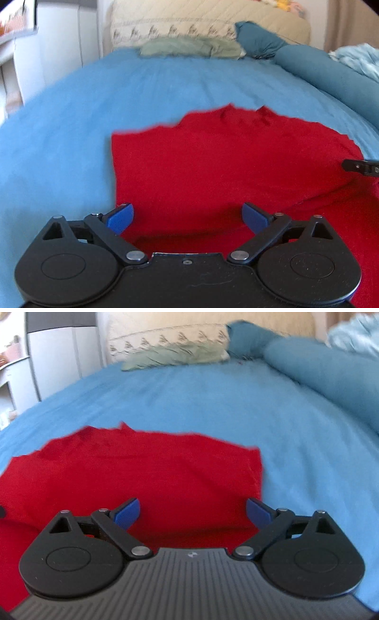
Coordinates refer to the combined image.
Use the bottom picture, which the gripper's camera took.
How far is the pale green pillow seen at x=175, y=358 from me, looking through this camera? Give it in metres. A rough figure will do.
roughly 0.81 m
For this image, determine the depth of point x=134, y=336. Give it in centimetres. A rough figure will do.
roughly 105 cm
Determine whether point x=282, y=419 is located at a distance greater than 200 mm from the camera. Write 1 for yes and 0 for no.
1
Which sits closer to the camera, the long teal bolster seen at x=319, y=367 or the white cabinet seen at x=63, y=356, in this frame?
the long teal bolster
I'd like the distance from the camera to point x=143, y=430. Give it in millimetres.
roughly 249 mm
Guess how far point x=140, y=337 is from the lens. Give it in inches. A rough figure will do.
roughly 41 in
